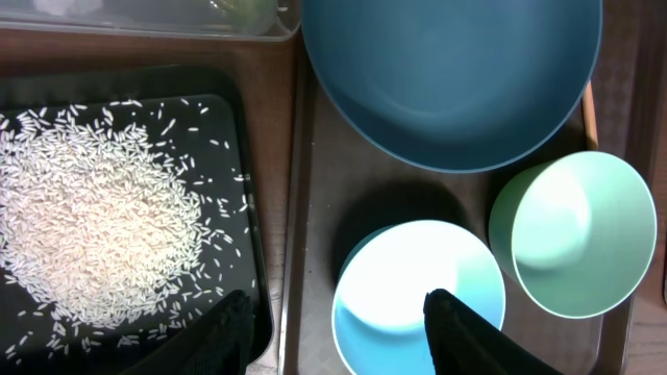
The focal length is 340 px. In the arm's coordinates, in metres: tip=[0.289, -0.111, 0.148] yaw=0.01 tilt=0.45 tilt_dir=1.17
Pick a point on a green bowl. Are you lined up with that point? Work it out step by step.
Green bowl: pixel (573, 223)
Going straight down, the gripper lands at: (294, 224)
Gap right in the image ≈ 0.233 m
Gap up in the image ≈ -0.002 m
Image right, in the arm's axes = (cos(yaw), sin(yaw)) = (cos(0.01), sin(0.01)) = (1.000, 0.010)
Image up, in the arm's axes = (-sin(yaw), cos(yaw)) = (-0.010, 1.000)
Move = gap right * image right + gap up * image up = 0.233 * (1.000, 0.010) + (-0.002) * (-0.010, 1.000) = (0.233, 0.000) m
New position = tip + move = (0.289, -0.111) + (0.233, 0.000) = (0.522, -0.111) m
Length of the move = sqrt(0.233^2 + 0.000^2) = 0.233 m
Lined up (within 0.02 m)? 0.233 >= 0.02, so no
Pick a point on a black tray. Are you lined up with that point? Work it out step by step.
Black tray: pixel (151, 84)
Going straight down, the gripper lands at: (294, 224)
Gap right in the image ≈ -0.095 m
Gap up in the image ≈ 0.094 m
Image right, in the arm's axes = (cos(yaw), sin(yaw)) = (cos(0.01), sin(0.01)) = (1.000, 0.010)
Image up, in the arm's axes = (-sin(yaw), cos(yaw)) = (-0.010, 1.000)
Move = gap right * image right + gap up * image up = -0.095 * (1.000, 0.010) + 0.094 * (-0.010, 1.000) = (-0.096, 0.093) m
New position = tip + move = (0.289, -0.111) + (-0.096, 0.093) = (0.193, -0.018) m
Length of the move = sqrt((-0.096)^2 + 0.093^2) = 0.134 m
Lined up (within 0.02 m)? 0.134 >= 0.02, so no
